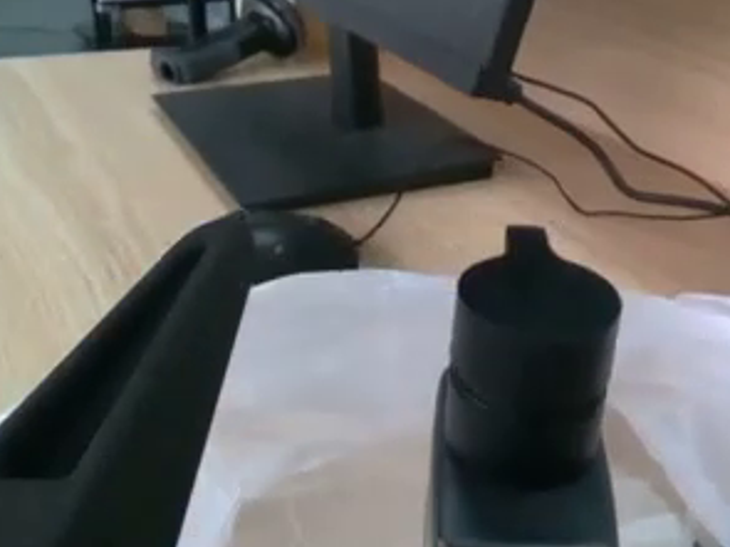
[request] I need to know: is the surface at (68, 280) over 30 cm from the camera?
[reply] yes
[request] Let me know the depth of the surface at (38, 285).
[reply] 46.7 cm
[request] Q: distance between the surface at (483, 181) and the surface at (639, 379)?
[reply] 32.8 cm
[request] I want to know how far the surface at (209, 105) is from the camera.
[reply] 69.1 cm
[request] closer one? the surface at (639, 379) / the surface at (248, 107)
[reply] the surface at (639, 379)
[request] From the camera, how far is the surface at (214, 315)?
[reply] 11.1 cm
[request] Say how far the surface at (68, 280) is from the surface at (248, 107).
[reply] 26.2 cm
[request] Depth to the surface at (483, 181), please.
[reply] 58.3 cm
